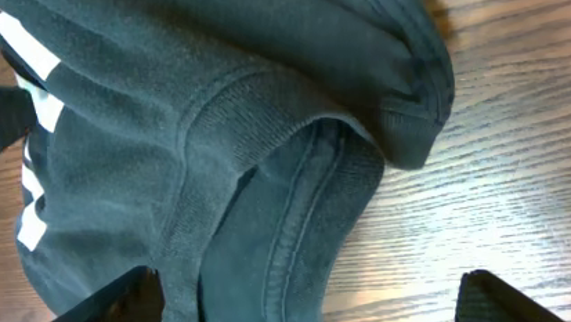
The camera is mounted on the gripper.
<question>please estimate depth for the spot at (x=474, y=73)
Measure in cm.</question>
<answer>16.9 centimeters</answer>
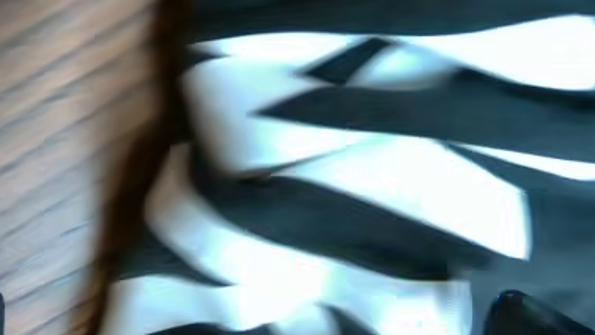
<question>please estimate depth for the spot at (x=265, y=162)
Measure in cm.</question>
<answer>9.3 centimeters</answer>
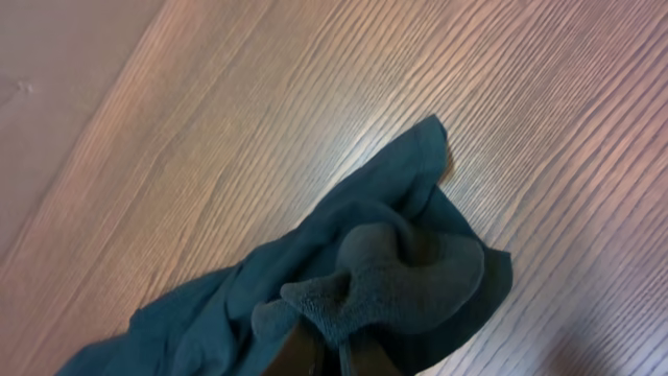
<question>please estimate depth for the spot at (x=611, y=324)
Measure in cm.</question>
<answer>28.7 centimeters</answer>
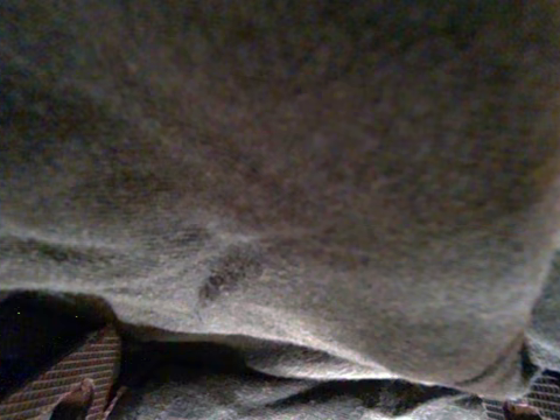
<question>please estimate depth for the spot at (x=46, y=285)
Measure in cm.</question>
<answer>7.4 centimeters</answer>
